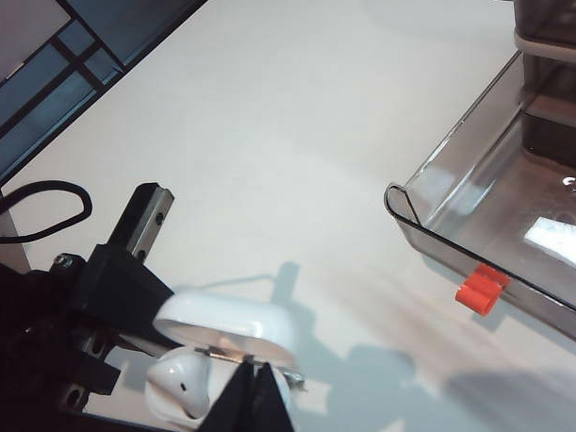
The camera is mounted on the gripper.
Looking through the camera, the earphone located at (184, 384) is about 11.9 cm away.
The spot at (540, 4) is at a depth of 21.7 cm.
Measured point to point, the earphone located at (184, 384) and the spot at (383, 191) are 27.3 cm apart.
